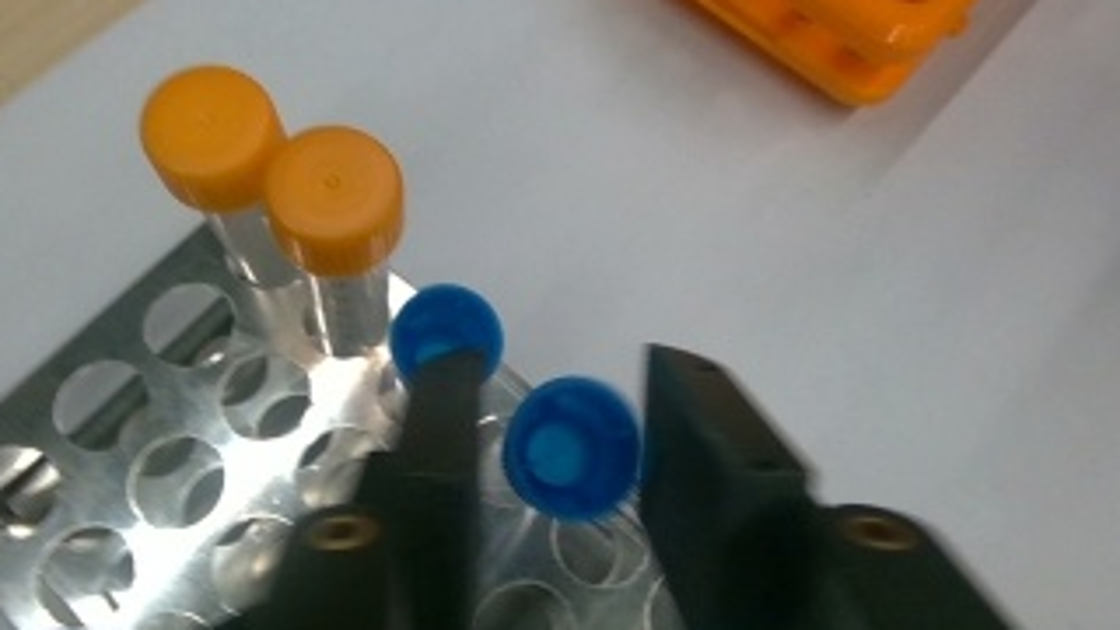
the metal rack range from camera: 0.150 m
the blue-capped tube measured width: 0.015 m
